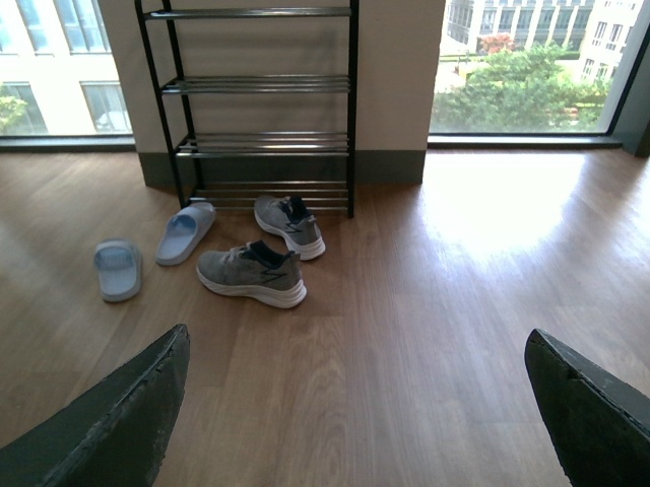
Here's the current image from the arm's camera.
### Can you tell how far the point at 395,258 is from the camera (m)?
1.03 m

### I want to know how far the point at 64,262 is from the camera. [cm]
101 cm

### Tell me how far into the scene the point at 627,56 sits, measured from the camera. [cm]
153 cm

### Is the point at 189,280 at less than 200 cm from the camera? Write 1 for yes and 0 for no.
1

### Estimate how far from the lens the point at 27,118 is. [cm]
168 cm

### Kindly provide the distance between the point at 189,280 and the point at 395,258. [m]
0.51 m

